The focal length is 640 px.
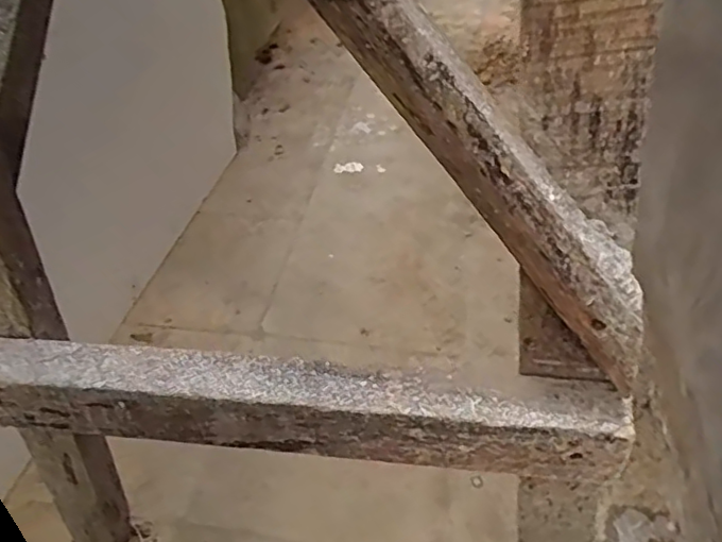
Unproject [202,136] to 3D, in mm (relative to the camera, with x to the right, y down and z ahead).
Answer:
(-250, -212, 992)

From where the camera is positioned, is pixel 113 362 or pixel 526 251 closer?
pixel 526 251

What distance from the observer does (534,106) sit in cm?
33.4

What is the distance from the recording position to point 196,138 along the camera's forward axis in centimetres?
99.2

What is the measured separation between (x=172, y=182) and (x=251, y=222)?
0.542 feet

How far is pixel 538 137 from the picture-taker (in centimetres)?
34.4

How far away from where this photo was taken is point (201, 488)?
0.75 m

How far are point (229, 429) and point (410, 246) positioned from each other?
2.288ft

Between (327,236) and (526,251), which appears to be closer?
(526,251)

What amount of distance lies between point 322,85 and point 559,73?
4.554ft

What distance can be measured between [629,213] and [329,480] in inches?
20.35

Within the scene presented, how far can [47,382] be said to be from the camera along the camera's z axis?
1.483 ft

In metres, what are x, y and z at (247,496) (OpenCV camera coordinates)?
(-0.134, 0.267, 0.747)

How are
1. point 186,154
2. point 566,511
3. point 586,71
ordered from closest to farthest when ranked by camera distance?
point 586,71 → point 566,511 → point 186,154

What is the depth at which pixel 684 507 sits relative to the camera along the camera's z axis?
2.303 ft

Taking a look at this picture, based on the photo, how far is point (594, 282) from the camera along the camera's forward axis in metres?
0.35

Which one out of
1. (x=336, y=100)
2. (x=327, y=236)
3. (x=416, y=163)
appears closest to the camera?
(x=327, y=236)

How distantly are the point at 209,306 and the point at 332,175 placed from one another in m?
0.43

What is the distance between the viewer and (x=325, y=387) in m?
0.44

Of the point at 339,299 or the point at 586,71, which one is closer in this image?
the point at 586,71

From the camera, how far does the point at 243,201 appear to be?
122.2cm

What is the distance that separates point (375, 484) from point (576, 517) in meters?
0.27

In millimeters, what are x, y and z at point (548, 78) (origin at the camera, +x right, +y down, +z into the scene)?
(93, -96, 324)
